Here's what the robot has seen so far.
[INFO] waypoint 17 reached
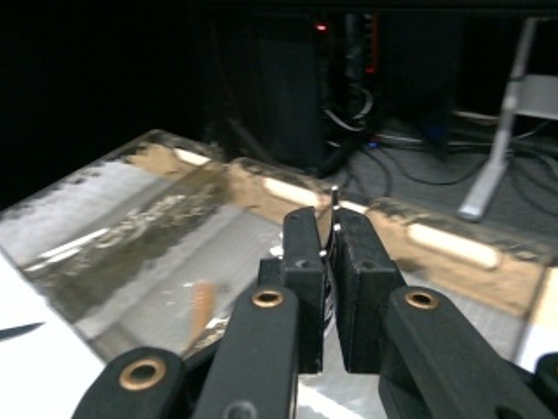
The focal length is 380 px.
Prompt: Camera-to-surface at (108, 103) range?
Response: 1.24 m.

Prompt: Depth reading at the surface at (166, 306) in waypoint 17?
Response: 0.40 m.

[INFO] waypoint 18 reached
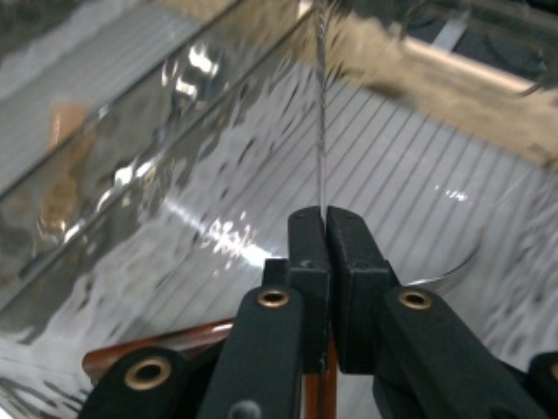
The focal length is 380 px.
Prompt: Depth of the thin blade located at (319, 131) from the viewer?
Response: 0.24 m.

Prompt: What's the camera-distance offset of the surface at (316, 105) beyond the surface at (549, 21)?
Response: 0.06 m.

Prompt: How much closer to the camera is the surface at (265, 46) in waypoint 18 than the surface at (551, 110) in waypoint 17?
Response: 1.08 m.

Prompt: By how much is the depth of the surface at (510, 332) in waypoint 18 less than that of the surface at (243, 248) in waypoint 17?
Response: 0.29 m.

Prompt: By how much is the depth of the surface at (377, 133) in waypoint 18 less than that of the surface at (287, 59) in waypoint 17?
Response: 1.14 m.

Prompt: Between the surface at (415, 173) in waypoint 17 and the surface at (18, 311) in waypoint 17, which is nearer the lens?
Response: The surface at (18, 311) in waypoint 17.

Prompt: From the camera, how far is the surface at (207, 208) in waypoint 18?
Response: 0.22 m.

